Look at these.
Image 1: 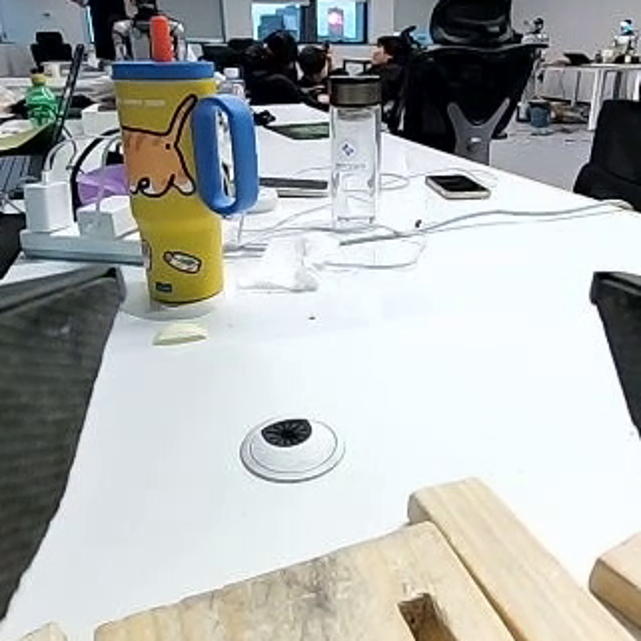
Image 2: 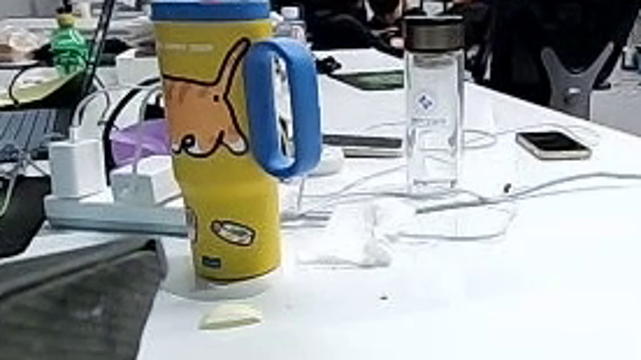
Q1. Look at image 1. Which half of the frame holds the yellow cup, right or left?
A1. Left

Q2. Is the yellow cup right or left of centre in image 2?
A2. Left

